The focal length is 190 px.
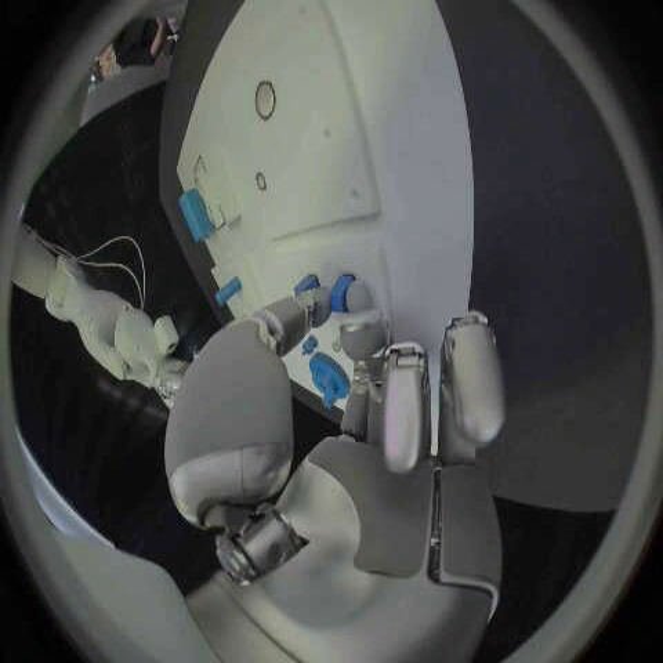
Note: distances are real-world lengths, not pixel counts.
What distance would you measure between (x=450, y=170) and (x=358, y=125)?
1.92 inches

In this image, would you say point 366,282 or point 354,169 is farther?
point 366,282

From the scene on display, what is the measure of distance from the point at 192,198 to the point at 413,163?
27.6 cm

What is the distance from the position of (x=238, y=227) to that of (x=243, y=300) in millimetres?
109

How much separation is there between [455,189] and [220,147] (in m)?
0.195

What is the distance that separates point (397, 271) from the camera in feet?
0.362

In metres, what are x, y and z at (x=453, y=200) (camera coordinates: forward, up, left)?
(0.071, 0.050, -0.058)

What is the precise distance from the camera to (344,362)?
199mm

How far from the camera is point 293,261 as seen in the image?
0.159m

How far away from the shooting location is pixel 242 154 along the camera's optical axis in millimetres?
118

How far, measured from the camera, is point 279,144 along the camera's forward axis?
0.321 ft

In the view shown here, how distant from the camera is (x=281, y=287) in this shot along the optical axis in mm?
194

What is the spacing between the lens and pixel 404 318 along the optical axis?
125mm

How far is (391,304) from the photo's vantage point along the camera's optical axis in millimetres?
125

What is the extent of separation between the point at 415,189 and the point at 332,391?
0.190 metres

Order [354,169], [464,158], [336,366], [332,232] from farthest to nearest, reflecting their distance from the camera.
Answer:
[336,366]
[332,232]
[354,169]
[464,158]

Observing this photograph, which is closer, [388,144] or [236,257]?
[388,144]

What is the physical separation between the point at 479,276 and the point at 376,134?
0.082 metres

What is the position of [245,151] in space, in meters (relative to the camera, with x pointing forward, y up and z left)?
(0.115, 0.117, 0.071)

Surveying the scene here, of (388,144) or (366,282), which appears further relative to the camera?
(366,282)

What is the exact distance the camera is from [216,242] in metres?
0.251

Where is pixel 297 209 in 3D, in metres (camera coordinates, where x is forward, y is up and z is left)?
(0.120, 0.069, 0.025)

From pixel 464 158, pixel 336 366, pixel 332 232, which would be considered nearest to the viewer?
pixel 464 158
